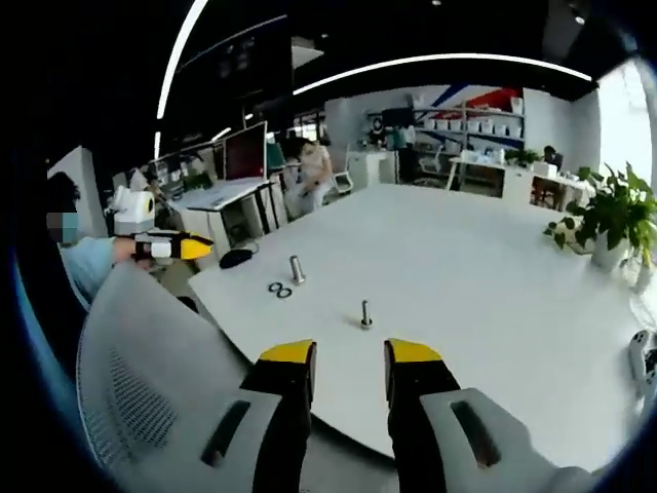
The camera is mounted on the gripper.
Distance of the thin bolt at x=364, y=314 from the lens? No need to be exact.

35 centimetres.

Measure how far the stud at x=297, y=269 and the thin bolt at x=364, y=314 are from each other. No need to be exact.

20 centimetres.

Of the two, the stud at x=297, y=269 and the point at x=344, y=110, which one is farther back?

The point at x=344, y=110.

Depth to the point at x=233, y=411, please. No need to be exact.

5 centimetres.

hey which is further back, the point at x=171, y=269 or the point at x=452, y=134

The point at x=452, y=134.

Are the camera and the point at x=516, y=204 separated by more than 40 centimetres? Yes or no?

Yes.

